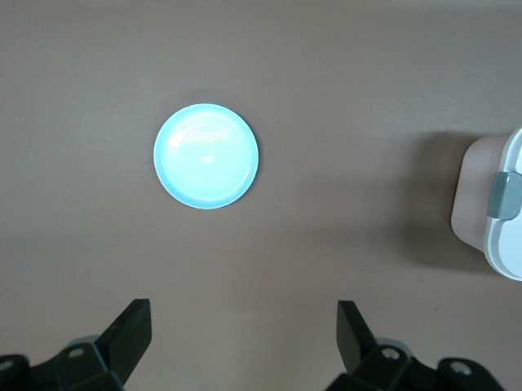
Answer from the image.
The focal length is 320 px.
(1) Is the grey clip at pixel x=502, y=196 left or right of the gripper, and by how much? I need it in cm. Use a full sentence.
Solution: The off-center distance of the grey clip at pixel x=502, y=196 from the gripper centerline is 33.4 centimeters to the right.
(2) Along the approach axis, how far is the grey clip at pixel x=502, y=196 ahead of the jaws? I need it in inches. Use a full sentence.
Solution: Depth-wise, along the approach, the grey clip at pixel x=502, y=196 lies in front of the fingers by 10.5 inches.
